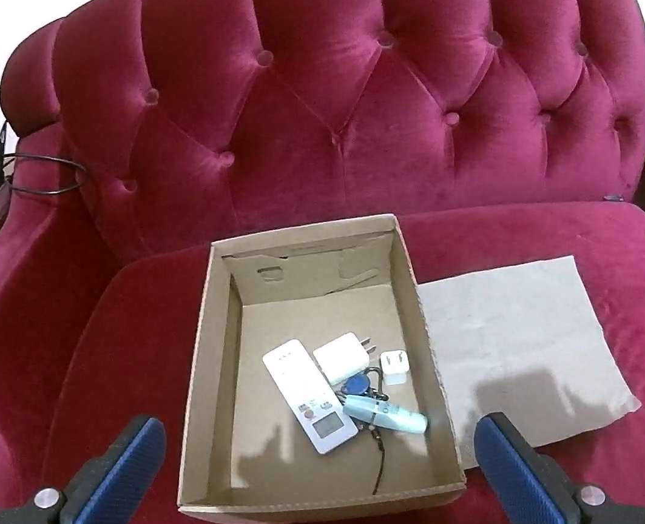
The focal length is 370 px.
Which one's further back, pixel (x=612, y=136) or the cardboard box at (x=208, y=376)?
pixel (x=612, y=136)
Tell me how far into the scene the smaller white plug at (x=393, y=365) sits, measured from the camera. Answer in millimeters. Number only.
378
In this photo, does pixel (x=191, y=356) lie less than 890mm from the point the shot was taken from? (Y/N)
Y
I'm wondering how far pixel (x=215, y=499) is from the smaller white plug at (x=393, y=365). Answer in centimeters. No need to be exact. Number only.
23
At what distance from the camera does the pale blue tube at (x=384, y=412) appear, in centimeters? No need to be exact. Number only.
34
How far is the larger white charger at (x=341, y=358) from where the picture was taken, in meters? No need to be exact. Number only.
0.40
